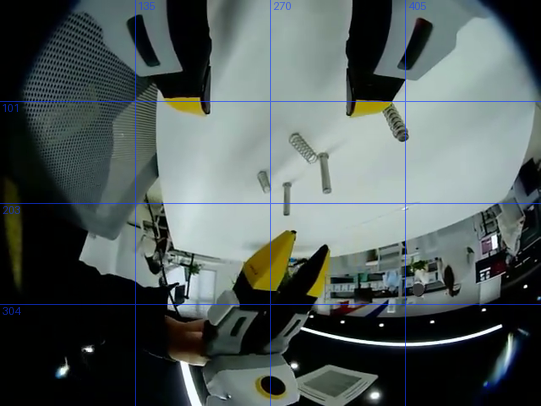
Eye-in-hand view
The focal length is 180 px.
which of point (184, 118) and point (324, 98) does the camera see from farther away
point (184, 118)

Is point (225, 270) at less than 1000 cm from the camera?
Yes

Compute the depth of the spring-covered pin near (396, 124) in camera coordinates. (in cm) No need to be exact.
12

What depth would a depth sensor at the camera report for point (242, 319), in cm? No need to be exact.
12

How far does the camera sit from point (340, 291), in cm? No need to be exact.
536

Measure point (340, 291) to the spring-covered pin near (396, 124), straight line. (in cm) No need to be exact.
666

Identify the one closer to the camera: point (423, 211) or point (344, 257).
point (423, 211)

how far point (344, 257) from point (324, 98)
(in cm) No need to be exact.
239

